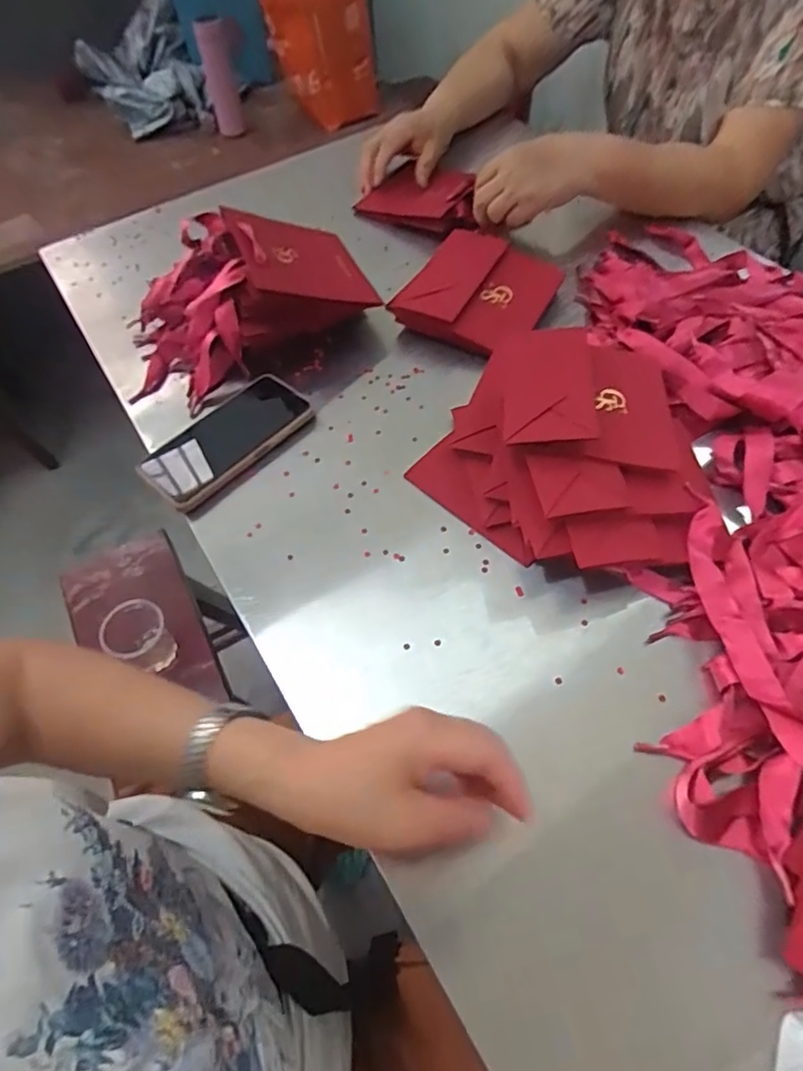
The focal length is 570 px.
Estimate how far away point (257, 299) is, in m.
0.54
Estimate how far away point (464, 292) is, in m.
0.60
